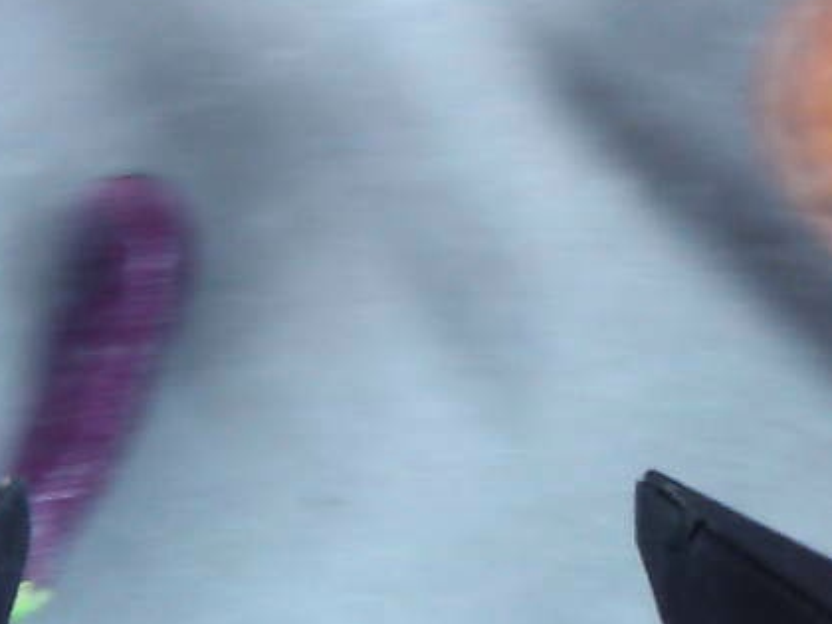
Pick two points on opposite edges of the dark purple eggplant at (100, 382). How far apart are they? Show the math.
Actual size ≈ 3.7 cm
Opposite edges: (45, 368), (144, 394)
Apparent size = √((144 − 45)² + (394 − 368)²) = 102 px
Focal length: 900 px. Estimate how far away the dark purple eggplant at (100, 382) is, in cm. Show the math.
Depth = focal length × actual size / apparent size = 900 × 3.7 / 102 = 32.6 cm
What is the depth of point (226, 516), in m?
0.318
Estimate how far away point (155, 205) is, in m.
0.312
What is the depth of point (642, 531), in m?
0.115
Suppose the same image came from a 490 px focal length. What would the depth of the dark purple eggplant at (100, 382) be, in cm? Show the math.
Depth = focal length × actual size / apparent size = 490 × 3.7 / 102 = 17.8 cm
